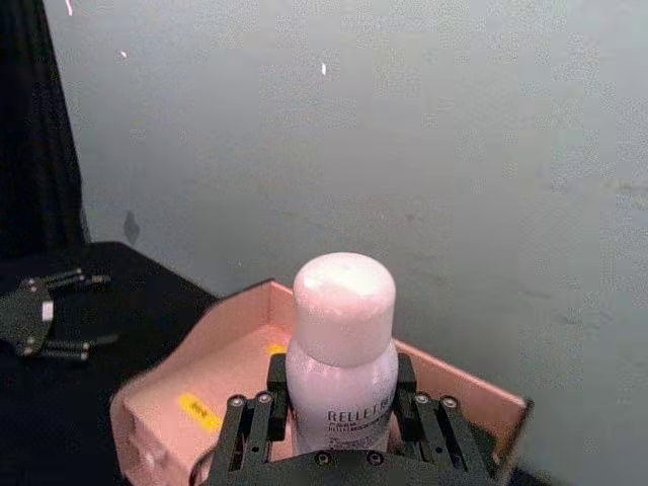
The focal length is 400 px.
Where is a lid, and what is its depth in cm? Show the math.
Pixel: (342, 291)
Edge pixels: (344, 253), (344, 367)
Apparent span = 367 - 253 = 114 px
Actual span ≈ 3.6 cm
Depth = focal length × actual span / apparent span = 400 × 3.6 / 114 = 12.6 cm
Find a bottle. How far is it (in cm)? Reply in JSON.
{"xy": [340, 356], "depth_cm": 12.5}
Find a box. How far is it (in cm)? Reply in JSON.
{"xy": [167, 414], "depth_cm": 32.6}
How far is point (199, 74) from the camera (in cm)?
56.5
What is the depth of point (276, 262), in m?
0.568
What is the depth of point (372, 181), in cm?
43.7
